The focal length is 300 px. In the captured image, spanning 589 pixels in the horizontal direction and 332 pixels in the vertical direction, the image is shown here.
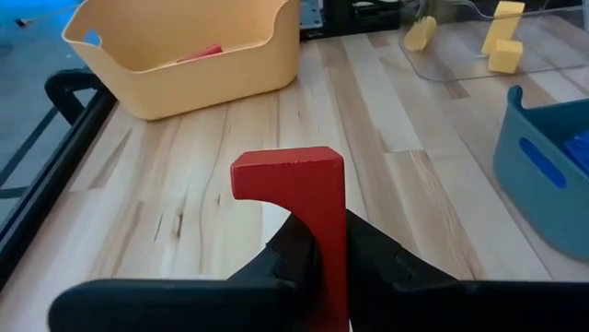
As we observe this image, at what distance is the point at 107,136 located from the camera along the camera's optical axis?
0.389 metres

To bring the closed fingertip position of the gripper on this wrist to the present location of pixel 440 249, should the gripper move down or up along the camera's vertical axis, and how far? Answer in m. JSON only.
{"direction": "down", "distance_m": 0.047}

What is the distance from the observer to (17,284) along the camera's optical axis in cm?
25.9

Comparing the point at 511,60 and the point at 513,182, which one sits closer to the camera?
the point at 513,182

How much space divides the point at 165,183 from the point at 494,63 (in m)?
0.444

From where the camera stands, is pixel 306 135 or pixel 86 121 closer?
pixel 306 135

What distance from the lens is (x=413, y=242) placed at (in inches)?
9.88

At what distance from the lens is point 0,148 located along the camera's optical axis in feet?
6.076

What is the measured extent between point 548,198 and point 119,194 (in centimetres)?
39.4

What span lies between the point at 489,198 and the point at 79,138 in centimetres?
46.3

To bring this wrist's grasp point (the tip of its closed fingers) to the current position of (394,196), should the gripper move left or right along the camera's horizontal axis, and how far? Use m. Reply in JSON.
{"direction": "right", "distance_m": 0.082}

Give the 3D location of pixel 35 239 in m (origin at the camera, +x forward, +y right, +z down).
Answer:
(0.290, -0.257, 0.069)

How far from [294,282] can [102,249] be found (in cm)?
28.9

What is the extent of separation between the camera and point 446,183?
11.31 inches

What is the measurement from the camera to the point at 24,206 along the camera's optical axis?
0.301m

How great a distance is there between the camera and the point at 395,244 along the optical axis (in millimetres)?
74

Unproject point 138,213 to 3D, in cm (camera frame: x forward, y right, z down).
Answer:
(29.9, -16.0, 4.5)

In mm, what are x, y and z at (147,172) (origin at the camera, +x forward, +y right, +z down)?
(337, -170, 5)

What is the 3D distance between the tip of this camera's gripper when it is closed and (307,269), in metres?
0.044

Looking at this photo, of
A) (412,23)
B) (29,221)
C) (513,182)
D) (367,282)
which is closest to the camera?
(367,282)

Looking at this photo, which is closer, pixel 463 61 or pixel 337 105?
pixel 337 105

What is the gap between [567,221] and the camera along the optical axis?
0.700ft

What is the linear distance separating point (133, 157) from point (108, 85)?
0.091m

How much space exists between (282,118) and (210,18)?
0.774ft

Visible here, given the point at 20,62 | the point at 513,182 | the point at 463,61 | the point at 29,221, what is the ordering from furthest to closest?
1. the point at 20,62
2. the point at 463,61
3. the point at 29,221
4. the point at 513,182

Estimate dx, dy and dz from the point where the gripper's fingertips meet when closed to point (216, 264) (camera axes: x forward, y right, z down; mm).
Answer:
(145, -79, 63)

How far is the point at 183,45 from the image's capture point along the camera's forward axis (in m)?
0.494
